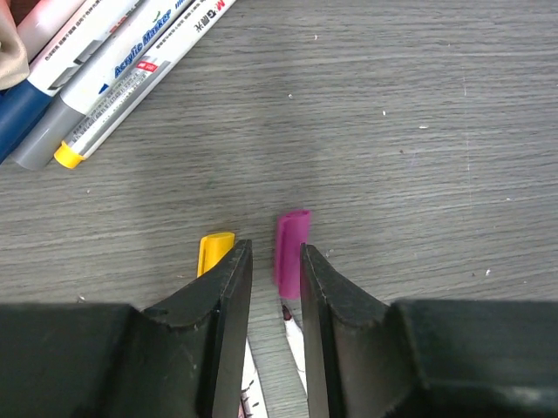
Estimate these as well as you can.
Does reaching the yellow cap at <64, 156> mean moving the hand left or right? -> Left
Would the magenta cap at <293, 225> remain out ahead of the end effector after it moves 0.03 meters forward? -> Nope
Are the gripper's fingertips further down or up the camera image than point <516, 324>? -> Up
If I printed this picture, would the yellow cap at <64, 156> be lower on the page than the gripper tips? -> Nope
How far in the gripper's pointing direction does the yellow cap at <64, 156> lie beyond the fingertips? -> 0.019 meters
